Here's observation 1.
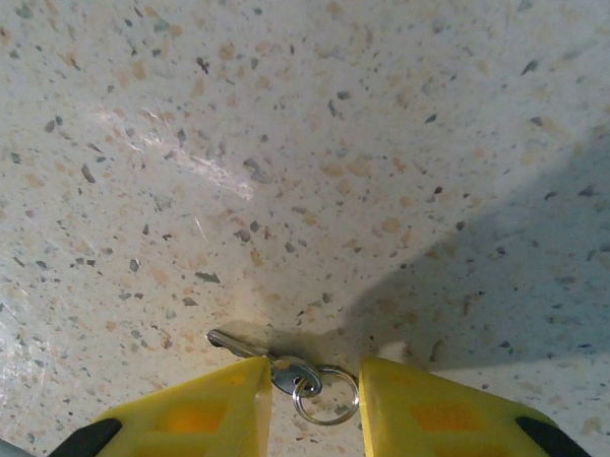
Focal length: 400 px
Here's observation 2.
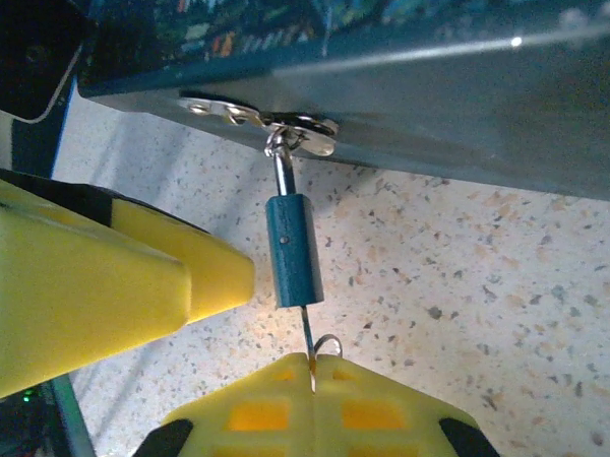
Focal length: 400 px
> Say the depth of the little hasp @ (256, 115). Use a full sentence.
Judging by eye, the little hasp @ (256, 115) is 8.4 centimetres from the camera.
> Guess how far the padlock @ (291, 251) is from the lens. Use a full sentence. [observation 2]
The padlock @ (291, 251) has a depth from the camera of 8.6 centimetres.
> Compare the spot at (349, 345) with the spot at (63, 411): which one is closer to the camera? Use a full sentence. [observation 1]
Measured from the camera, the closer of the spot at (349, 345) and the spot at (63, 411) is the spot at (349, 345).
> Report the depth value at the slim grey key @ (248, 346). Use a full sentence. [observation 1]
The depth at the slim grey key @ (248, 346) is 9.8 centimetres.
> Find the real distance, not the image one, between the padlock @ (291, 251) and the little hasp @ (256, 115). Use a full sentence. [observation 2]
The vector from the padlock @ (291, 251) to the little hasp @ (256, 115) has a length of 3.0 centimetres.
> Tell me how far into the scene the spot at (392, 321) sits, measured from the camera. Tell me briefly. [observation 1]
The spot at (392, 321) sits 8.8 centimetres from the camera.
